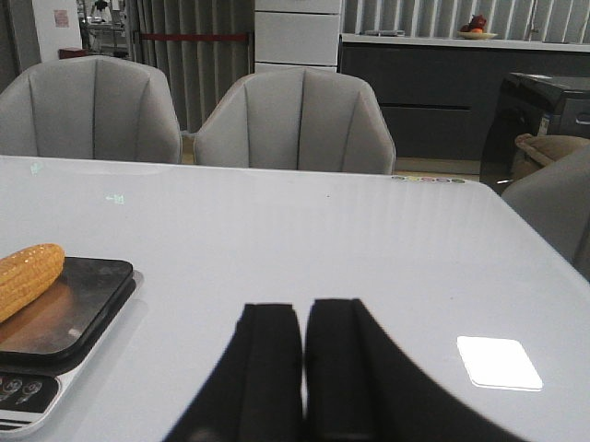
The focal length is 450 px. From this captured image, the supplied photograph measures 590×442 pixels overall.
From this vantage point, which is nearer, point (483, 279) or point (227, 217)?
point (483, 279)

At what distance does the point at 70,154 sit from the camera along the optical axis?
3.843 feet

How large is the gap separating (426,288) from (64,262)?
0.38 m

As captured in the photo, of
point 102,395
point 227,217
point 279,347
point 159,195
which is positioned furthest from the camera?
point 159,195

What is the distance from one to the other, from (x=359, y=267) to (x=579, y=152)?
476 mm

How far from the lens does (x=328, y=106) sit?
1.13m

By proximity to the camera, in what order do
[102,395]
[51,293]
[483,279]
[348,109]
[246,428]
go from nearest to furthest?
[246,428] → [102,395] → [51,293] → [483,279] → [348,109]

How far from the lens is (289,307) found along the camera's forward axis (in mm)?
120

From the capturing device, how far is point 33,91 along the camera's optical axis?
1.12 meters

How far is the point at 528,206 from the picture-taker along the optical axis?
2.468 feet

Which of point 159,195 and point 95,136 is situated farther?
point 95,136

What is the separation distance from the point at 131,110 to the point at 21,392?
930 millimetres

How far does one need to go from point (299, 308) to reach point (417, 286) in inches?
5.54

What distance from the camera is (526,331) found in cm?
44.2

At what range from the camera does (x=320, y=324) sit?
10.4 cm

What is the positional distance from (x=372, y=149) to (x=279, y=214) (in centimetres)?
43.9

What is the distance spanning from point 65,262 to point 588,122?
1.71 meters

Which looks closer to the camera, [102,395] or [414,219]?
[102,395]

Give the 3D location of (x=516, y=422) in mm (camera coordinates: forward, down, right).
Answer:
(339, 157, 166)

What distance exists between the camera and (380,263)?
555mm

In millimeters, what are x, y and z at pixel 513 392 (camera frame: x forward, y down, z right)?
(367, 146, 178)

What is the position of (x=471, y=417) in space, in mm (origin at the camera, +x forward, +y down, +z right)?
(70, 32, 27)

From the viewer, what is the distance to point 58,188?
0.76 m
